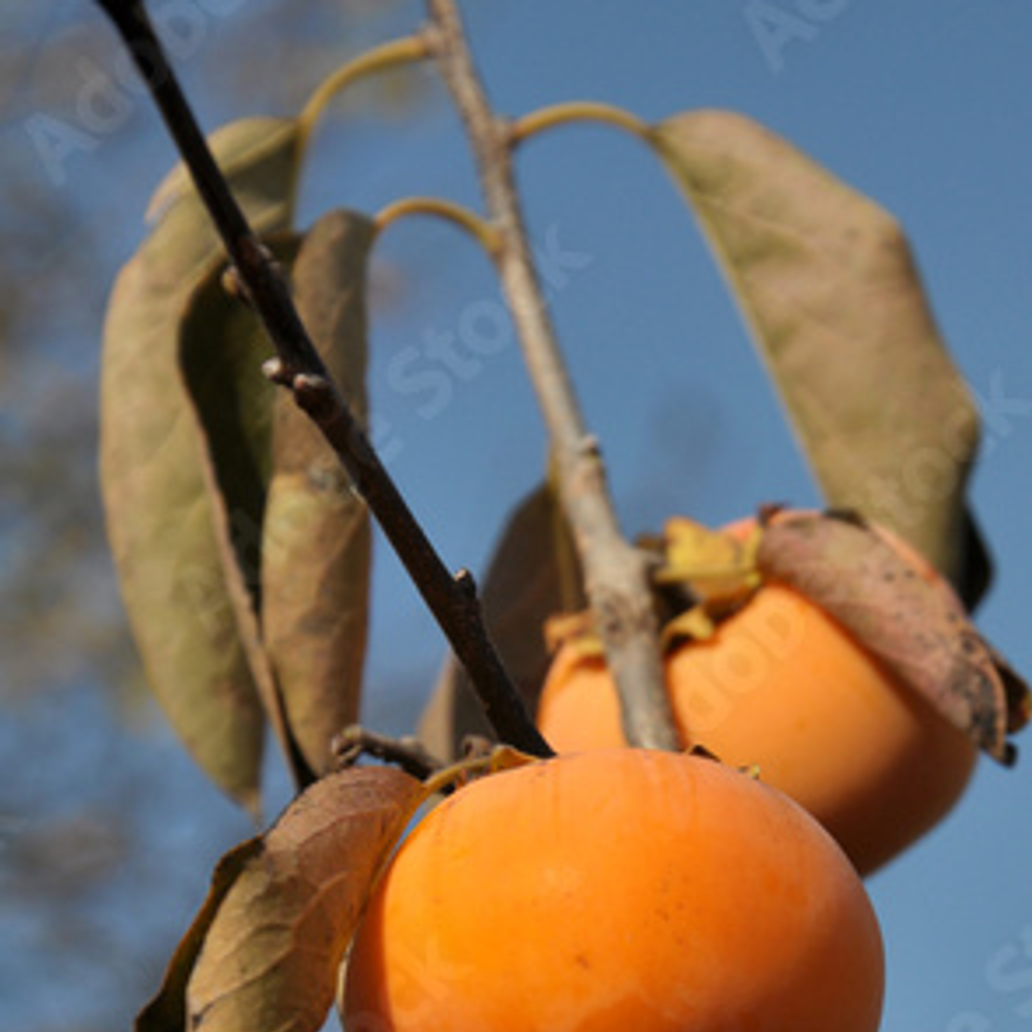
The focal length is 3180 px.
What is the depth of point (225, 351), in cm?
46.5
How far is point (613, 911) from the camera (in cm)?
36.0
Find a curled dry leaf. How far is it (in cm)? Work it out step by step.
Location: (173, 463)
Edges: (194, 757), (215, 134)
Apparent size = √((215 - 194)² + (757 - 134)²) = 623 px
Actual size ≈ 9.4 cm
Distance from the camera = focal length · actual size / apparent size = 3180 · 9.4 / 623 = 48.0 cm
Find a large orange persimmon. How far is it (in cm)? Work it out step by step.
Location: (610, 981)
Edges: (344, 1016), (876, 953)
Apparent size = √((876 - 344)² + (1016 - 953)²) = 536 px
Actual size ≈ 6.1 cm
Distance from the camera = focal length · actual size / apparent size = 3180 · 6.1 / 536 = 36.2 cm
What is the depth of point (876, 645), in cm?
46.5
